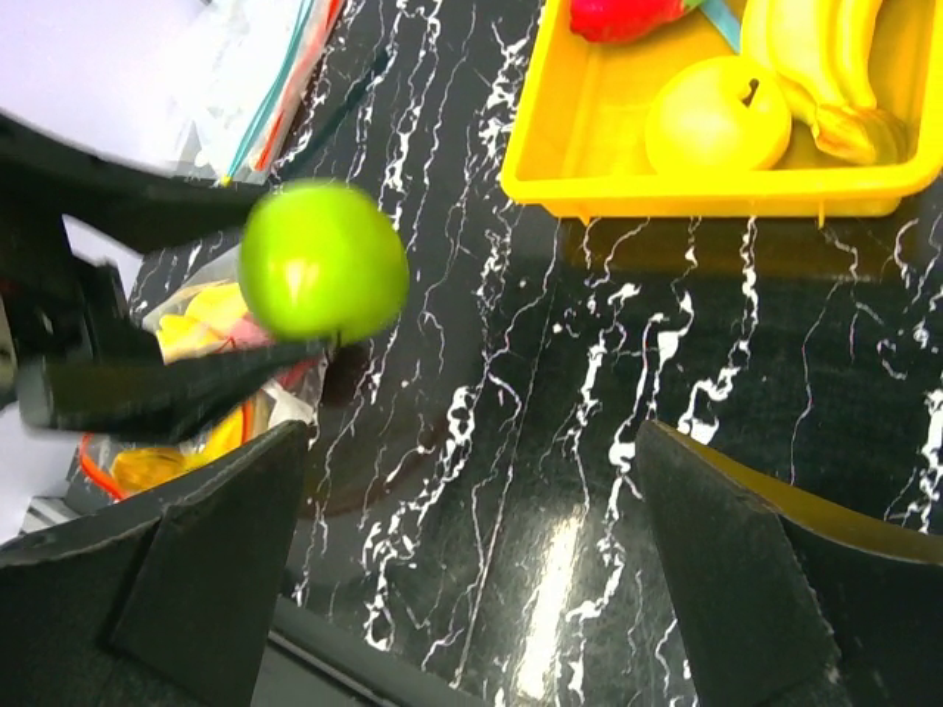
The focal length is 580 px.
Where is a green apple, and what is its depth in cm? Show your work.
Pixel: (321, 258)
Edges: (241, 256), (407, 268)
Apparent size = √((407 - 241)² + (268 - 256)²) = 166 px
Real size ≈ 7.4 cm
Depth = focal length · real size / apparent size = 580 · 7.4 / 166 = 25.9 cm
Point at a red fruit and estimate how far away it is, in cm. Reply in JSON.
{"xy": [621, 28], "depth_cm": 40.9}
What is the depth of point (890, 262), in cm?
32.4
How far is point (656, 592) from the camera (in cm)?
34.0
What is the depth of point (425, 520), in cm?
43.2
